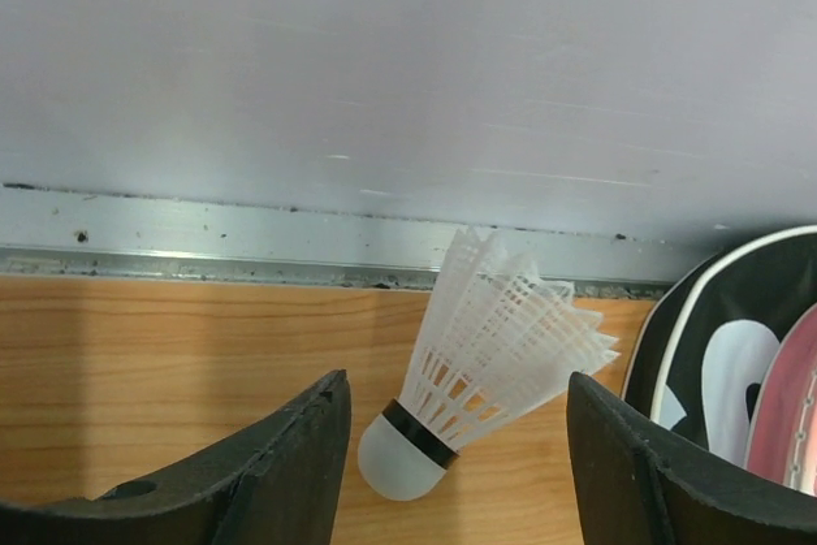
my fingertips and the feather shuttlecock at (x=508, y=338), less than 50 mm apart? yes
